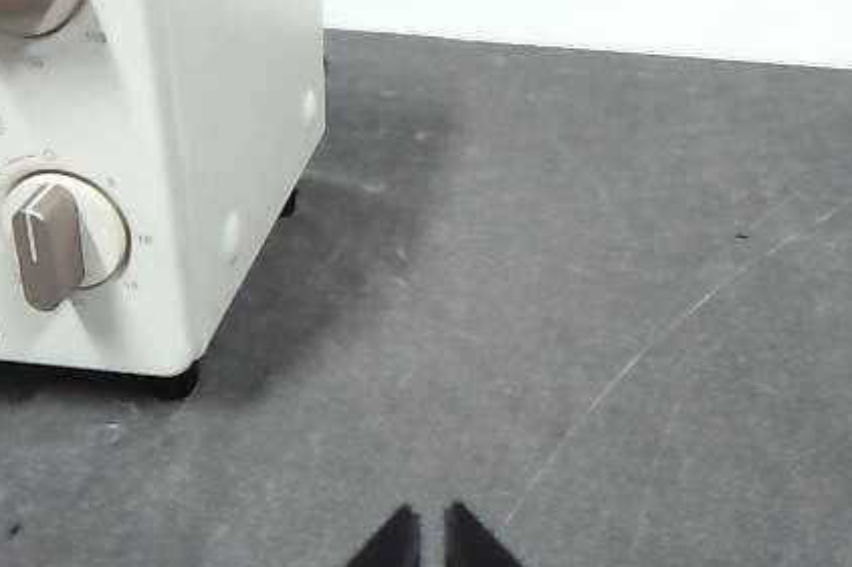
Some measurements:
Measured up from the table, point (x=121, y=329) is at 4.4 centimeters.
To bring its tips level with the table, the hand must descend 11.4 centimeters.
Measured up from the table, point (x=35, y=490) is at 0.0 centimeters.
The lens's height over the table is 20.8 centimeters.
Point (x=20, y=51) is 12.9 centimeters above the table.
